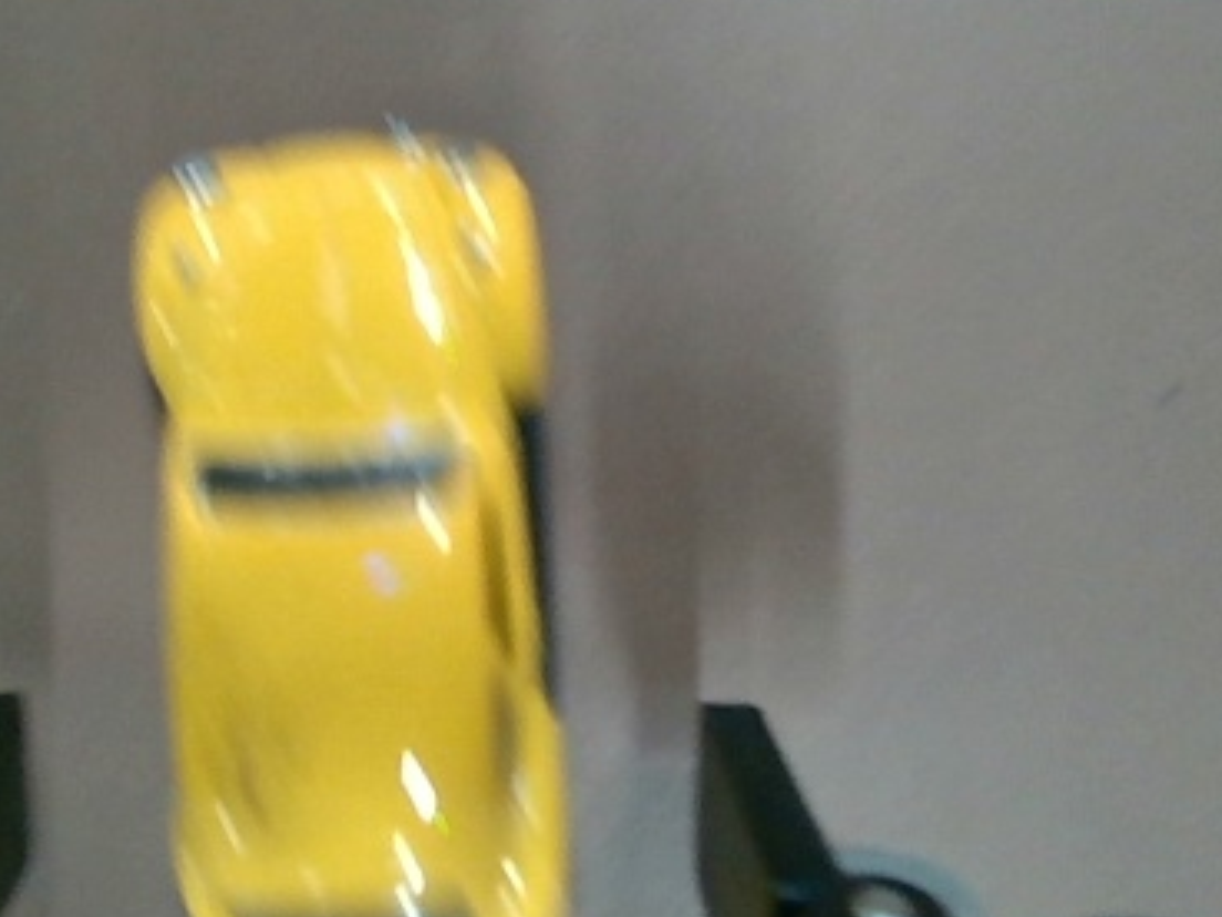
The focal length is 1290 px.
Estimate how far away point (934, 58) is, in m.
0.158
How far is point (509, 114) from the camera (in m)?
0.161
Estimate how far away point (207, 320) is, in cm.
12.8
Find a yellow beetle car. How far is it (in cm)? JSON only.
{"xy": [340, 287], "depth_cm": 12.6}
